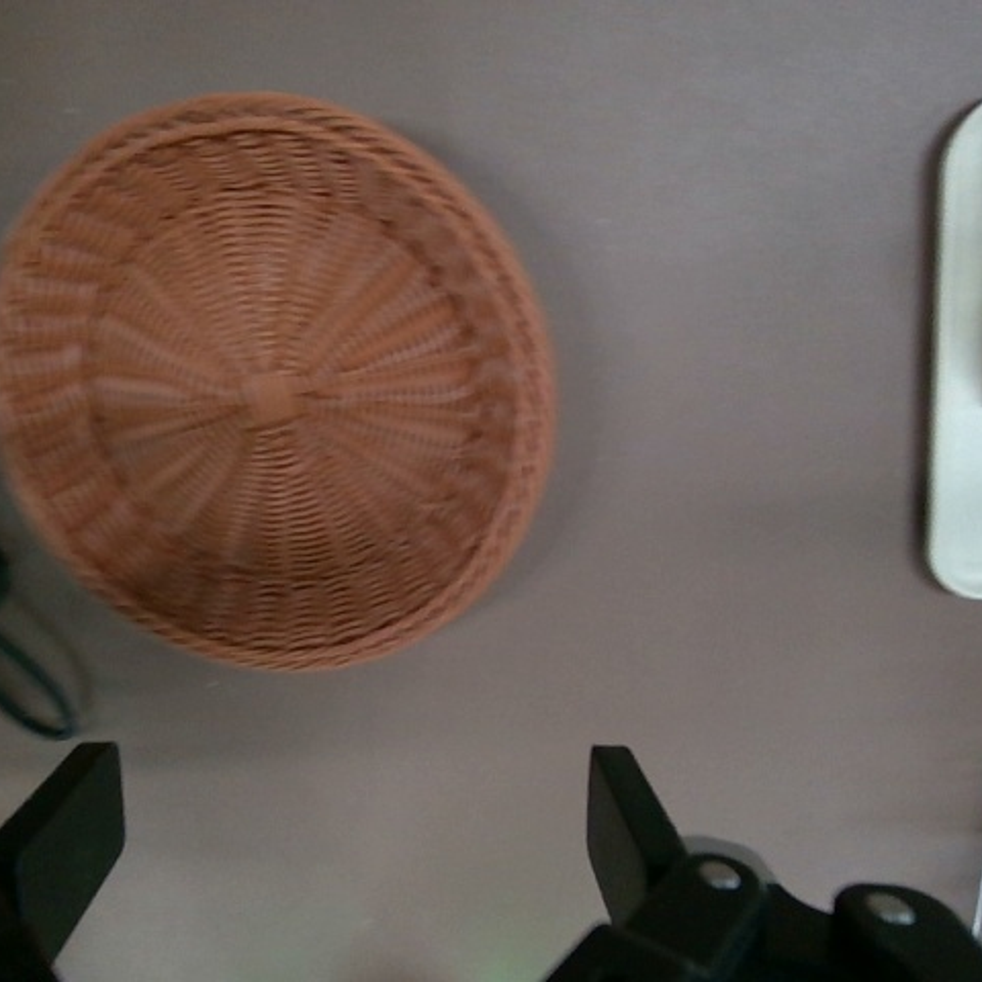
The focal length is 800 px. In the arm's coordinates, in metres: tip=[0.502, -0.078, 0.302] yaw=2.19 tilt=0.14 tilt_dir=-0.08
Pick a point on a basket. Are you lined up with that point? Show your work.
Basket: pixel (269, 377)
Going straight down, the gripper lands at: (443, 453)
Offset right in the picture ≈ -0.096 m
Offset up in the picture ≈ 0.043 m
Picture right, in the arm's axes = (cos(yaw), sin(yaw)) = (cos(2.19), sin(2.19)) = (-0.580, 0.814)
Picture up, in the arm's axes = (-sin(yaw), cos(yaw)) = (-0.814, -0.580)
Move = offset right × picture right + offset up × picture up = -0.096 × (-0.580, 0.814) + 0.043 × (-0.814, -0.580) = (0.021, -0.103) m
Target = tip + move = (0.502, -0.078) + (0.021, -0.103) = (0.523, -0.181) m
Length of the move = √(0.021² + (-0.103)²) = 0.105 m
Lined up (within 0.02 m)? 0.105 ≥ 0.02, so no
